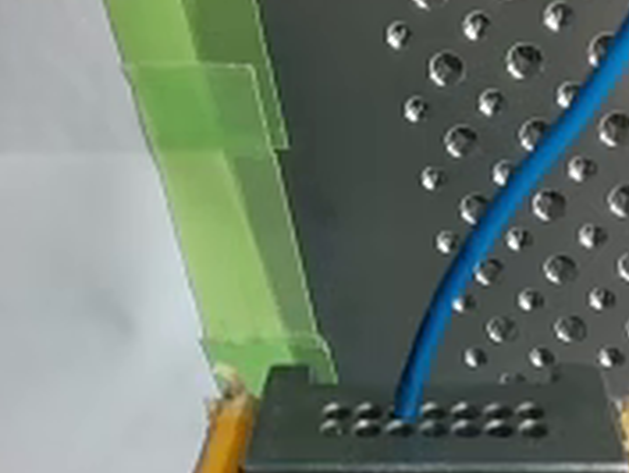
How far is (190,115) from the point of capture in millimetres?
308

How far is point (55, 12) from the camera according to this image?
30.8 cm

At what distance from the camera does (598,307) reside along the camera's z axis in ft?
0.96

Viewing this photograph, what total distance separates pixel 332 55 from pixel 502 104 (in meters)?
0.05

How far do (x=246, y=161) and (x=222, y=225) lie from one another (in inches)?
1.02

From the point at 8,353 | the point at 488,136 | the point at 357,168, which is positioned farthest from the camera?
the point at 8,353

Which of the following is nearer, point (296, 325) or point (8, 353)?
point (296, 325)

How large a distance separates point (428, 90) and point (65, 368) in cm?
18.4

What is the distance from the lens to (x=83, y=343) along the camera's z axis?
379mm

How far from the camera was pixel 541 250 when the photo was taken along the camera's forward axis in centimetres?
28.9

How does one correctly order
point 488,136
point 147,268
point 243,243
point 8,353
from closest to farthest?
point 488,136, point 243,243, point 147,268, point 8,353

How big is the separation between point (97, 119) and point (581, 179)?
0.465 ft

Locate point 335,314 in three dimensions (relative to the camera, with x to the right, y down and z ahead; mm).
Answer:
(7, 24, 329)

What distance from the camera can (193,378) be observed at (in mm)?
368

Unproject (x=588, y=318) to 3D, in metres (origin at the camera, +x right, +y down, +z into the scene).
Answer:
(0.077, 0.023, 0.296)

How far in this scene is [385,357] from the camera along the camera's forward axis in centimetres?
33.2

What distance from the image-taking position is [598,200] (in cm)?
27.6

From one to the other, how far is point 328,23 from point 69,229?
123mm

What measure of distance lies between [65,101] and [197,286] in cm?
6.8

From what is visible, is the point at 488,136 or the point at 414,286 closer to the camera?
the point at 488,136

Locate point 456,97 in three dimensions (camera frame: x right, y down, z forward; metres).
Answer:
(0.037, -0.036, 0.274)

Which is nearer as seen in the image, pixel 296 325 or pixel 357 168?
pixel 357 168

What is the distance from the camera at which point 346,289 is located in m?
0.32
